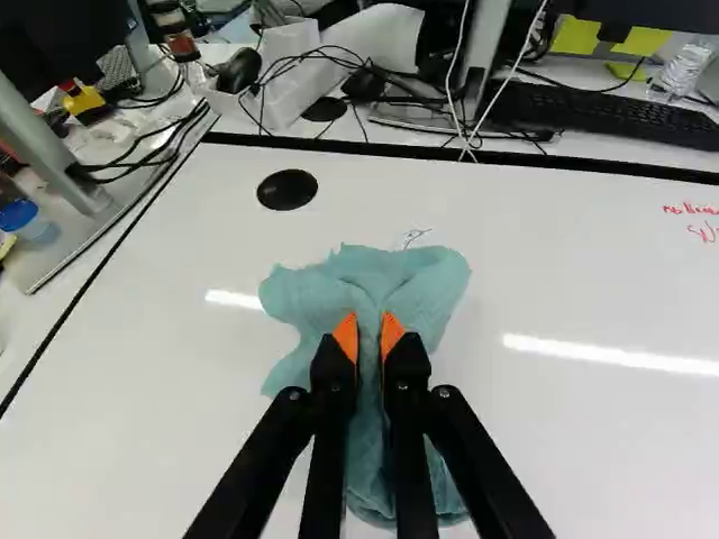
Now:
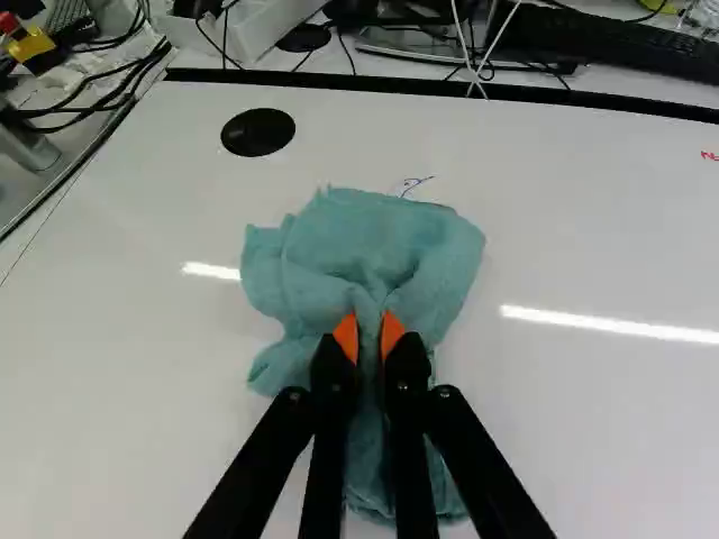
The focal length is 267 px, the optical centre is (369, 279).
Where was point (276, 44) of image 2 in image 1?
[302, 115]
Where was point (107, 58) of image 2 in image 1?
[150, 115]
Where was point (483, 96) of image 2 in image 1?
[473, 160]
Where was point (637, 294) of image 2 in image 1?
[603, 331]
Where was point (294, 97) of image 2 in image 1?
[317, 160]
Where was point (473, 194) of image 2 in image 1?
[465, 245]
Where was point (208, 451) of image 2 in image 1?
hidden
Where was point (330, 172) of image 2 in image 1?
[347, 224]
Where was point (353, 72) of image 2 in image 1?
[365, 139]
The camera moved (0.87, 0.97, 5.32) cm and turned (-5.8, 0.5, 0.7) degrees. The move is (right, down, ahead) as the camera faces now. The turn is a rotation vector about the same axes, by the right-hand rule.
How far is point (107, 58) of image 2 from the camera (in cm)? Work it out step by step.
In image 1: (150, 115)
Lens distortion: too large to triangulate
Depth ≈ 49.7 cm
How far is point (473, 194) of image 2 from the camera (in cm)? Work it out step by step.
In image 1: (465, 245)
Lens distortion: small
With the camera's turn undone = (465, 245) rotated by (5.8, -0.5, -0.7) degrees = (464, 216)
Disparity in y = 216 - 194 = 22 px
Pixels from centre = 216 - 279 = -63 px
Depth = (focal length * move down - pixels from centre * move ahead) / disparity = (267 * 0.97 - (-63) * 5.32) / 22 = (258.99 - (-335.16)) / 22 = 594.15 / 22 = 27.0 cm
